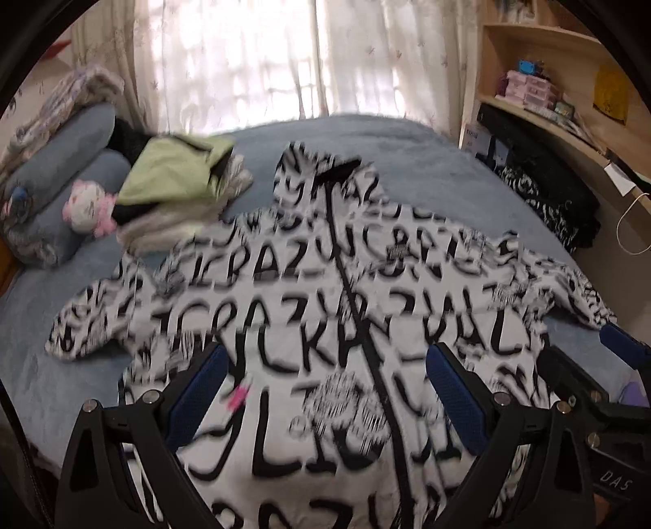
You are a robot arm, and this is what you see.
closer one (the spot at [378, 131], the spot at [435, 413]):
The spot at [435, 413]
depth at the spot at [256, 133]:
104.8 centimeters
the spot at [428, 278] distance from viewpoint:
40.3 centimeters
camera depth of the spot at [368, 415]:
23.0 centimeters
the spot at [162, 178] range from camera:
44.7 centimeters
Euclidean the spot at [435, 413]–the spot at [378, 131]:
108.7 centimeters
the spot at [257, 122] z-depth:
120.8 centimeters
